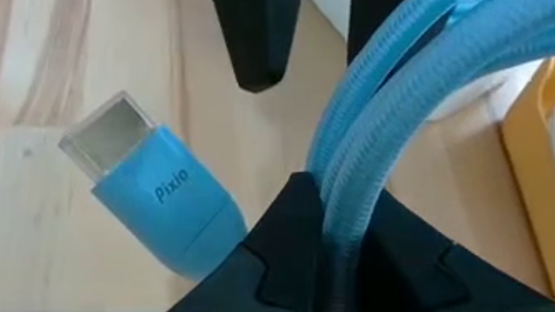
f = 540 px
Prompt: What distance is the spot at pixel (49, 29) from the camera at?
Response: That's 0.314 m.

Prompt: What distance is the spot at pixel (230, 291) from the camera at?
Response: That's 0.065 m.

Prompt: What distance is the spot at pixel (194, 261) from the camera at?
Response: That's 0.097 m.

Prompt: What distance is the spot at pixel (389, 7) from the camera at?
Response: That's 0.112 m.

